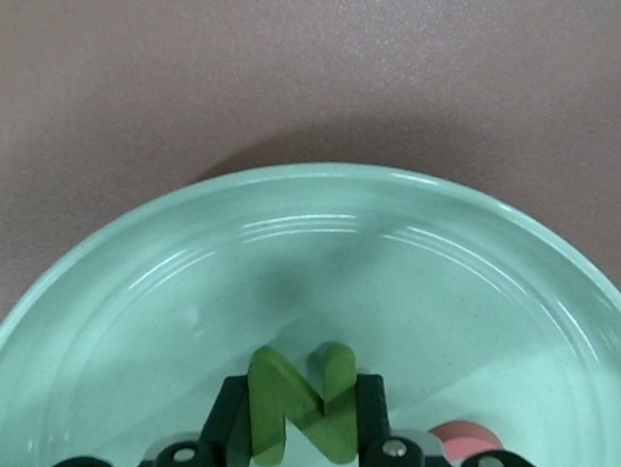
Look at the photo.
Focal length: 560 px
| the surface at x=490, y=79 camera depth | 14.7cm |
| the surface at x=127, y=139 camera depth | 15.5cm |
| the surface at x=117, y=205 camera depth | 16.1cm |
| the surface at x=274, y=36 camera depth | 14.7cm |
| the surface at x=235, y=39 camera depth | 14.7cm |
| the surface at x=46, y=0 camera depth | 14.7cm |
